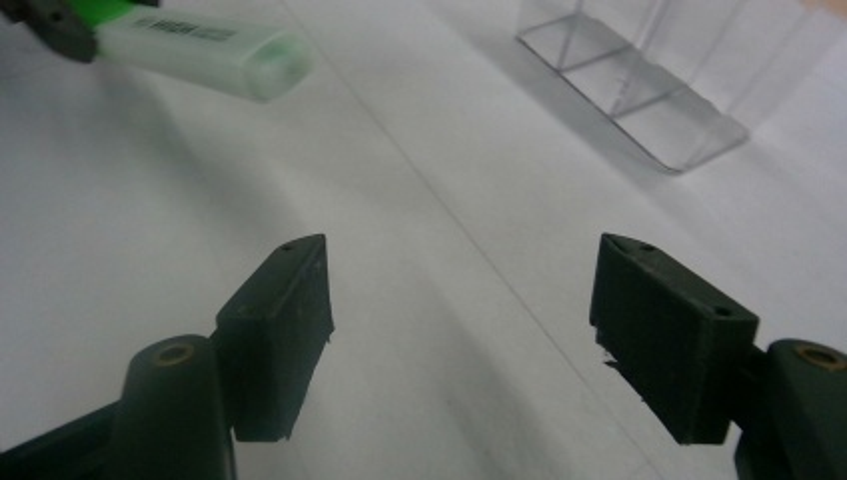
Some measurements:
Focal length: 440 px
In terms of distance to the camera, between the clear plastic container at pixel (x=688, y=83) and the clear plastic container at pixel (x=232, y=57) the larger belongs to the clear plastic container at pixel (x=688, y=83).
